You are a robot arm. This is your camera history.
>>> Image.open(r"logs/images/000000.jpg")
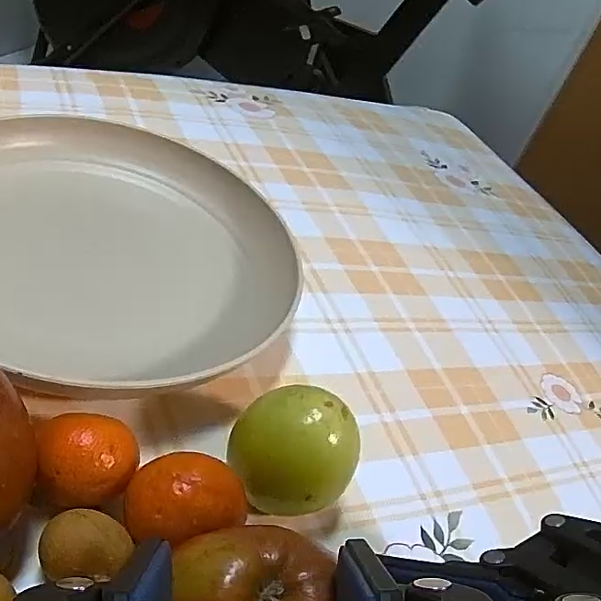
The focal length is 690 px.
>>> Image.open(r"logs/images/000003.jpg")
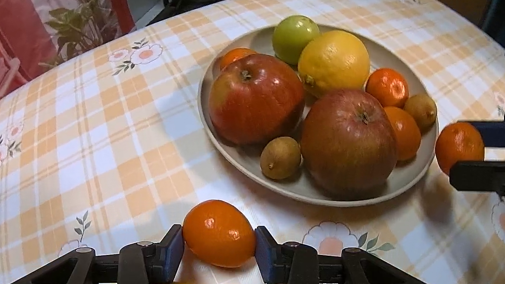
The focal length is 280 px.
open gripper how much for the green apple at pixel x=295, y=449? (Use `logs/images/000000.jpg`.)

47 mm.

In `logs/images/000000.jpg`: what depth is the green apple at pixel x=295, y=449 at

227 mm.

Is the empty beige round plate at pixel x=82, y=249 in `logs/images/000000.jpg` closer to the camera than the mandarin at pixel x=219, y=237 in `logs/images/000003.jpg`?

No.

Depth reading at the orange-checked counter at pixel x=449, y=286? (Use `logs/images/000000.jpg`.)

402 mm.

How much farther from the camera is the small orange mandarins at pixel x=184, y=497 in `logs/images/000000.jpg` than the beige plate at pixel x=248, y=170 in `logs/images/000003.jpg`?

28 mm.

